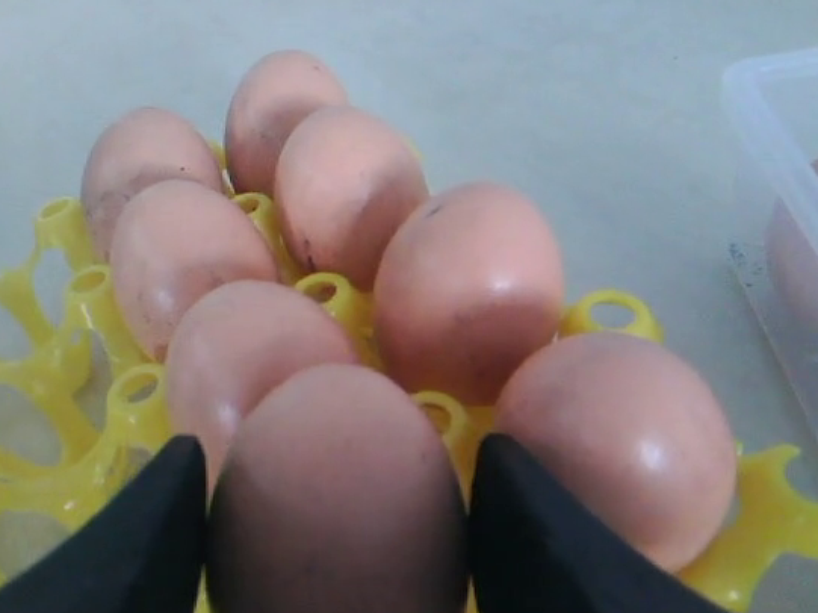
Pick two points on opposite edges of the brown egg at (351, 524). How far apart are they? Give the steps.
True size ≈ 3.6 cm
Edge pixels: (210, 524), (464, 524)
Size in pixels = 464 - 210 = 254 px
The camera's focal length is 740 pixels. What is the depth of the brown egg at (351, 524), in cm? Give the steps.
Depth = focal length * true size / size in pixels = 740 * 3.6 / 254 = 10.5 cm
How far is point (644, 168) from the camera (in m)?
0.27
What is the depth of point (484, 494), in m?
0.11
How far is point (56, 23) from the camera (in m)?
0.49
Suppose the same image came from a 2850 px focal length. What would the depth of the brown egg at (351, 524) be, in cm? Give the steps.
Depth = focal length * true size / size in pixels = 2850 * 3.6 / 254 = 40.4 cm
